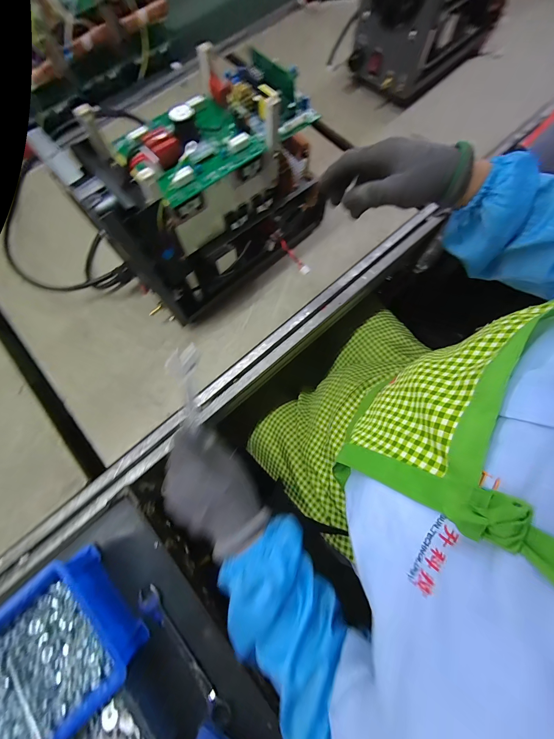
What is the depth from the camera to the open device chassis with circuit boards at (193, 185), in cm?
37.8
